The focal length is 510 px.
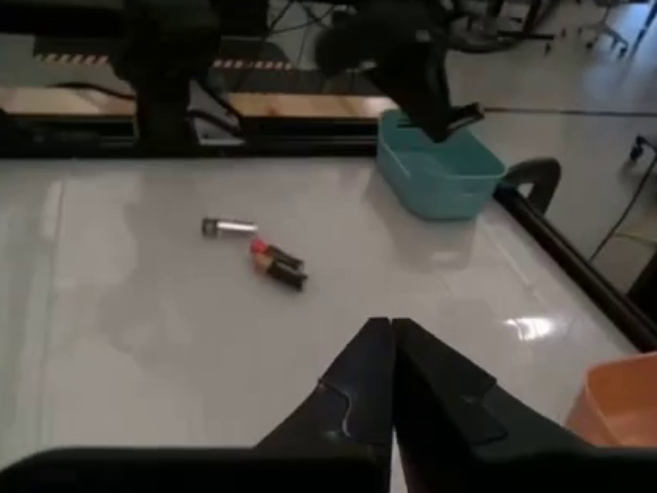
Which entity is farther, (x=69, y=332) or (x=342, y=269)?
(x=342, y=269)

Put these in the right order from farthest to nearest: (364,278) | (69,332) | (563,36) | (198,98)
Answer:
(563,36) → (198,98) → (364,278) → (69,332)

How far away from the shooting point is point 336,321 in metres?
0.398

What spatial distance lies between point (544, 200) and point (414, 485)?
0.606 m

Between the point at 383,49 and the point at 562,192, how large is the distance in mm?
2339

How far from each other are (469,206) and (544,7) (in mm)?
4946

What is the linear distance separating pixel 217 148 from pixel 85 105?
0.168 metres

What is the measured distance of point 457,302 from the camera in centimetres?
43.9

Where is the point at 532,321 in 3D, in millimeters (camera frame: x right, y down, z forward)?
(176, 65, 434)

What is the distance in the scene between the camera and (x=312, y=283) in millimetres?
428

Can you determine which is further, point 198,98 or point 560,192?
point 560,192

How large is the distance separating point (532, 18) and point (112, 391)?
15.888 feet

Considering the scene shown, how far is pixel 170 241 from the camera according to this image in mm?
442

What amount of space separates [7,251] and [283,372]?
0.240m

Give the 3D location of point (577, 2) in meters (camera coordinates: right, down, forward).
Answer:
(2.414, -2.360, 4.866)

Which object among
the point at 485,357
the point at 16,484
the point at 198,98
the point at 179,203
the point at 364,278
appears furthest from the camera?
the point at 198,98

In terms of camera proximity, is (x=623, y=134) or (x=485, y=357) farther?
(x=623, y=134)

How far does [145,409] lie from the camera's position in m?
0.314

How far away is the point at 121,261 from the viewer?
1.351 feet

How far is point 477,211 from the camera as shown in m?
0.537

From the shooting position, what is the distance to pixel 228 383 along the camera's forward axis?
33.9cm

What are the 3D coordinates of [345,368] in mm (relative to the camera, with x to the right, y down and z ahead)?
(3, 19, 78)

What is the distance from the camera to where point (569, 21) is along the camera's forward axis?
4724mm
